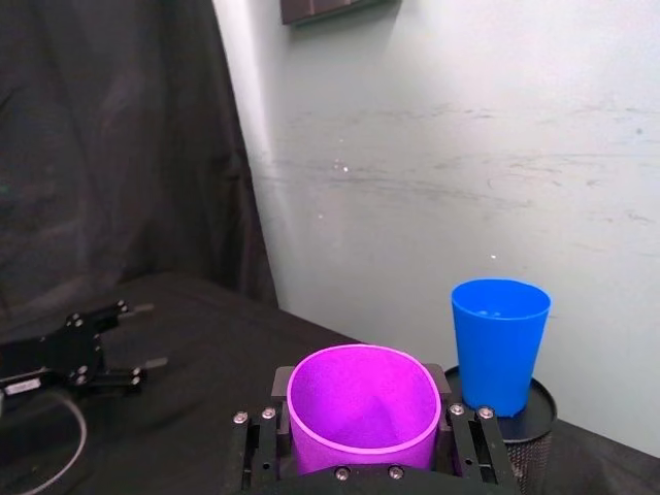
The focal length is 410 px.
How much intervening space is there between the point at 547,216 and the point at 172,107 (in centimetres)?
71.0

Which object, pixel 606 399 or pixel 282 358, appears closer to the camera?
pixel 282 358

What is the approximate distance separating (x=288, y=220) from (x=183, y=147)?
0.32m

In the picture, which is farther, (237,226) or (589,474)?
(237,226)

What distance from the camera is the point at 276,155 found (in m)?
1.00

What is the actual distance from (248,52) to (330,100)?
0.909 feet

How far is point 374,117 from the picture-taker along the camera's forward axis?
2.573 ft

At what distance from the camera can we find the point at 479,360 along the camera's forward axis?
0.885 feet

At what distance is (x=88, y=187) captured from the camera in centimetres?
74.2

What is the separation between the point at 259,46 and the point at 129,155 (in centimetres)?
39.6

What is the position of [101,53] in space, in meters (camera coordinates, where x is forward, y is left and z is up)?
(0.705, 0.399, 0.342)

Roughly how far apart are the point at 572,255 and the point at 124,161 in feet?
2.61

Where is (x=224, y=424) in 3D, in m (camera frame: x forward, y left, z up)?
(0.427, 0.111, -0.187)

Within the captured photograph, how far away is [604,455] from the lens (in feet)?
1.17

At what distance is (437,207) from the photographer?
0.75m

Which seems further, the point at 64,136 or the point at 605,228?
the point at 64,136

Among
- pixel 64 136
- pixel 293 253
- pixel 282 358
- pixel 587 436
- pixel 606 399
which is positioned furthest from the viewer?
pixel 293 253

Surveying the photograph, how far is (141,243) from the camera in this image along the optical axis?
815 mm

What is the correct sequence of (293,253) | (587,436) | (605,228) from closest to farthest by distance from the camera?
(587,436) < (605,228) < (293,253)

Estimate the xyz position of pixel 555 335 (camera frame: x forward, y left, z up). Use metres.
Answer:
(0.682, -0.382, -0.148)

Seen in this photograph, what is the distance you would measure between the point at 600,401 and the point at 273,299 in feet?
2.32

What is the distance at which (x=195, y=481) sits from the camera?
0.36 m

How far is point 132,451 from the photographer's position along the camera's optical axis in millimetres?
400
